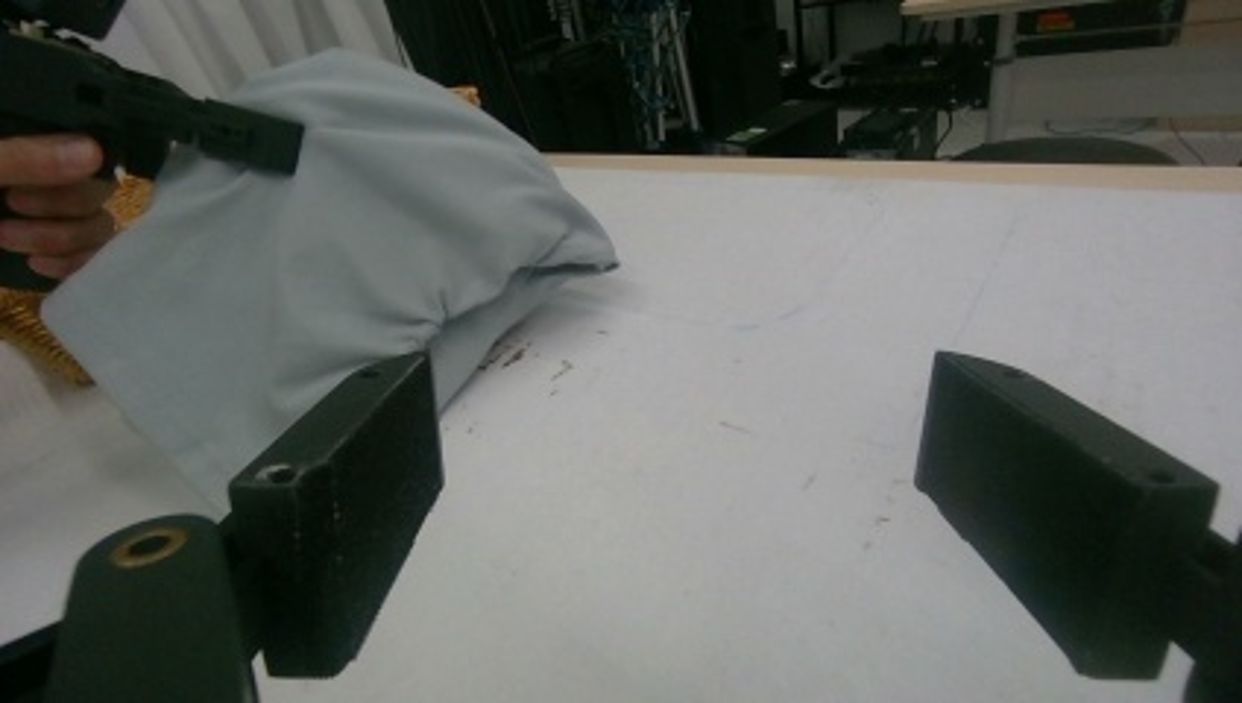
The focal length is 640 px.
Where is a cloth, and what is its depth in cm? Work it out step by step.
Pixel: (282, 279)
Edge pixels: (136, 426), (492, 121)
Span in the image = √((492 - 136)² + (426 - 121)²) = 469 px
Actual span ≈ 21.5 cm
Distance = focal length × actual span / span in the image = 640 × 21.5 / 469 = 29.3 cm
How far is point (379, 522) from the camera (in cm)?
7.8
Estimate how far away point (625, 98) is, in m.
2.201
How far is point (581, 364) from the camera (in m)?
0.314
